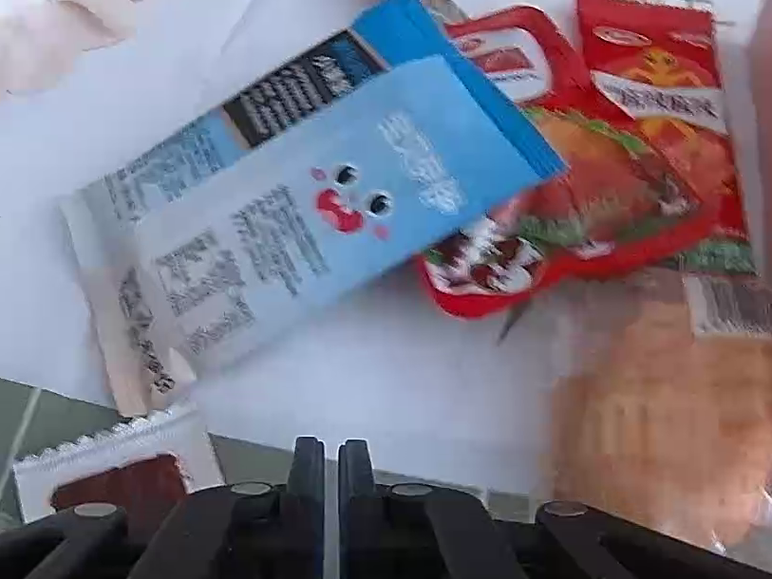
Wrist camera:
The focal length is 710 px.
**Question:** If this photo were flipped top-to-bottom, on which side would the blue packet at (213, 242) appear, right or left?
Options: right | left
**Answer:** left

**Question:** Suppose the image is cut in two down the middle and only the right piece is saved. Is the blue packet at (213, 242) in the saved piece?
Options: yes | no
**Answer:** no

